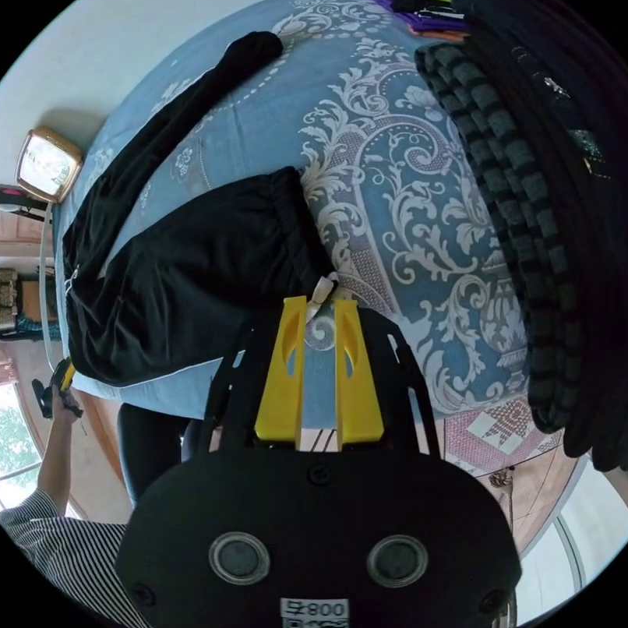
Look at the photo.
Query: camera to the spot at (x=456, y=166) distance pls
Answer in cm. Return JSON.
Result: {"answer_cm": 13.2}
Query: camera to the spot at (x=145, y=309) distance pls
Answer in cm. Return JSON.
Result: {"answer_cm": 24.8}
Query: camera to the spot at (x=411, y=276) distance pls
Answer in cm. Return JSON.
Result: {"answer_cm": 15.4}
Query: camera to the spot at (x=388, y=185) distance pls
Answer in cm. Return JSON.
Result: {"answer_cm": 15.3}
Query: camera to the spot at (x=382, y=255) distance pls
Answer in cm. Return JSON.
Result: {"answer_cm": 16.0}
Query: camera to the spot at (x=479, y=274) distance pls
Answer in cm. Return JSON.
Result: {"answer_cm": 13.7}
